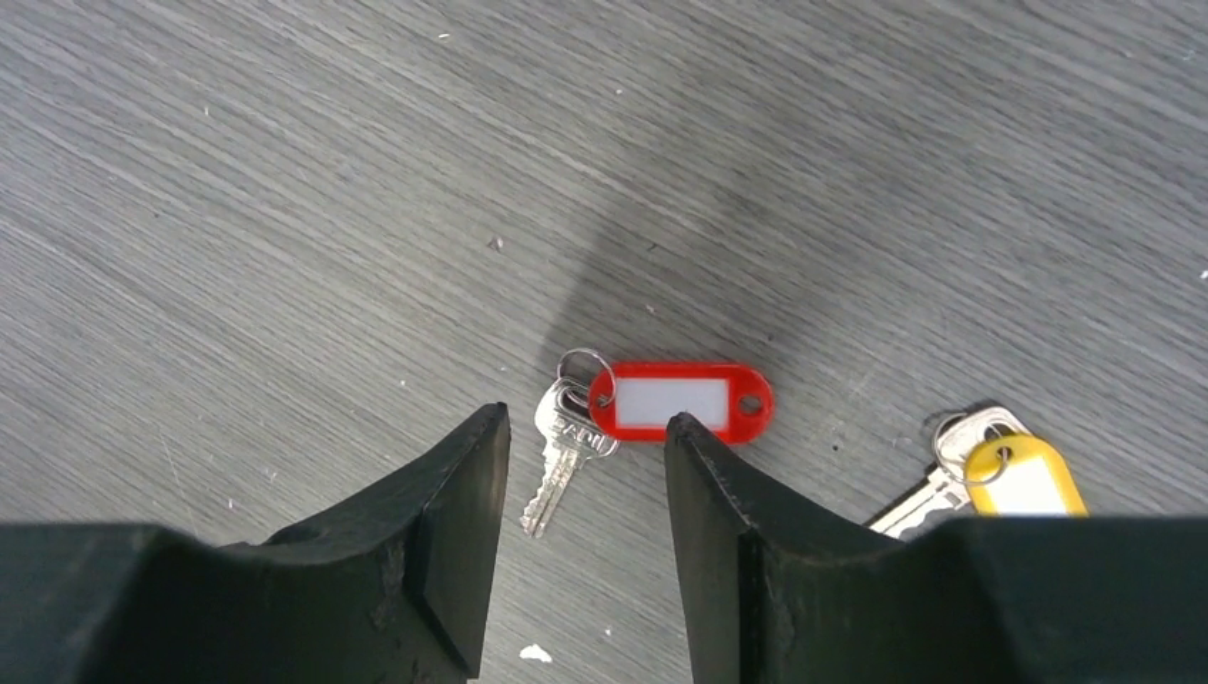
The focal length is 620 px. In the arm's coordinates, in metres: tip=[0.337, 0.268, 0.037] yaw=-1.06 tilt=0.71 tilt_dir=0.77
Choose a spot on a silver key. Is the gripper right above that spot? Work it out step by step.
Silver key: pixel (576, 442)
Going straight down, the gripper lands at: (600, 403)
Offset right in the picture ≈ -0.008 m
Offset up in the picture ≈ -0.013 m
Picture right, in the arm's axes = (cos(yaw), sin(yaw)) = (cos(-1.06), sin(-1.06)) = (0.489, -0.872)
Picture up, in the arm's axes = (-sin(yaw), cos(yaw)) = (0.872, 0.489)
Move = offset right · picture right + offset up · picture up = -0.008 · (0.489, -0.872) + (-0.013) · (0.872, 0.489) = (-0.015, 0.001) m
New position = tip + move = (0.337, 0.268) + (-0.015, 0.001) = (0.322, 0.269) m
Distance to move = √((-0.015)² + 0.001²) = 0.015 m
Lined up (within 0.02 m)? 0.015 < 0.02, so yes
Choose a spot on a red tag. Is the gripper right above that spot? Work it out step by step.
Red tag: pixel (647, 391)
Going straight down, the gripper lands at: (600, 403)
Offset right in the picture ≈ 0.013 m
Offset up in the picture ≈ 0.004 m
Picture right, in the arm's axes = (cos(yaw), sin(yaw)) = (cos(-1.06), sin(-1.06)) = (0.489, -0.872)
Picture up, in the arm's axes = (-sin(yaw), cos(yaw)) = (0.872, 0.489)
Move = offset right · picture right + offset up · picture up = 0.013 · (0.489, -0.872) + 0.004 · (0.872, 0.489) = (0.010, -0.009) m
New position = tip + move = (0.337, 0.268) + (0.010, -0.009) = (0.347, 0.259) m
Distance to move = √(0.010² + (-0.009)²) = 0.013 m
Lined up (within 0.02 m)? 0.013 < 0.02, so yes
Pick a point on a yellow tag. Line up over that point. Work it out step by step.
Yellow tag: pixel (1033, 490)
Going straight down, the gripper lands at: (600, 403)
Offset right in the picture ≈ 0.107 m
Offset up in the picture ≈ -0.015 m
Picture right, in the arm's axes = (cos(yaw), sin(yaw)) = (cos(-1.06), sin(-1.06)) = (0.489, -0.872)
Picture up, in the arm's axes = (-sin(yaw), cos(yaw)) = (0.872, 0.489)
Move = offset right · picture right + offset up · picture up = 0.107 · (0.489, -0.872) + (-0.015) · (0.872, 0.489) = (0.039, -0.101) m
New position = tip + move = (0.337, 0.268) + (0.039, -0.101) = (0.376, 0.167) m
Distance to move = √(0.039² + (-0.101)²) = 0.108 m
Already lined up (within 0.02 m)? 0.108 ≥ 0.02, so no
